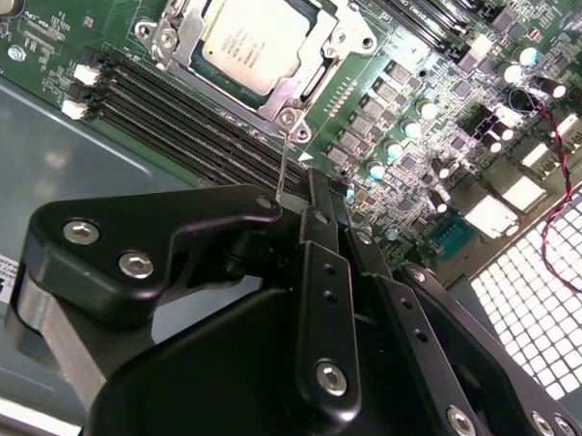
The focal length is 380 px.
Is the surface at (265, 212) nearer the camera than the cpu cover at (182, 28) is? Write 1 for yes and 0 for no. 1
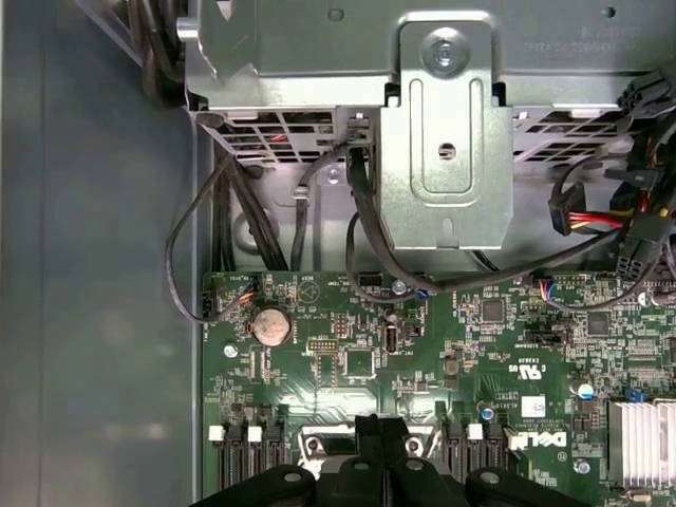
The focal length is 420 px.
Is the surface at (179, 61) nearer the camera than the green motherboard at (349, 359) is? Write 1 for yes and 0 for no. 1
